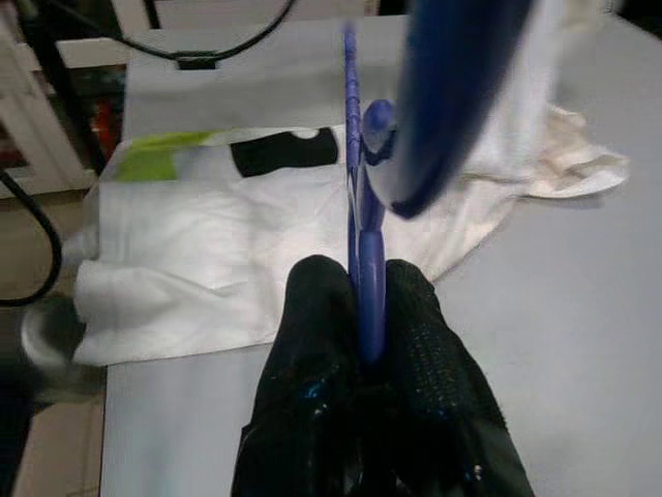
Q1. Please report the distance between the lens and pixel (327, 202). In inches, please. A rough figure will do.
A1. 12 inches.

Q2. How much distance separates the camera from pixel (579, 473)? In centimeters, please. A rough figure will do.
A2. The depth is 20 centimeters.

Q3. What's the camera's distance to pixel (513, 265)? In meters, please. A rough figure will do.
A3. It's 0.27 meters away.

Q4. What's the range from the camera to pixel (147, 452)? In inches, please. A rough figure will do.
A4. Estimated at 8 inches.

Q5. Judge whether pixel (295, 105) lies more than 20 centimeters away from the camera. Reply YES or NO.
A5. YES

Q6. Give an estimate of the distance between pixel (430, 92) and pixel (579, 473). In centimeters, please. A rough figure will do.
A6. That's roughly 22 centimeters.

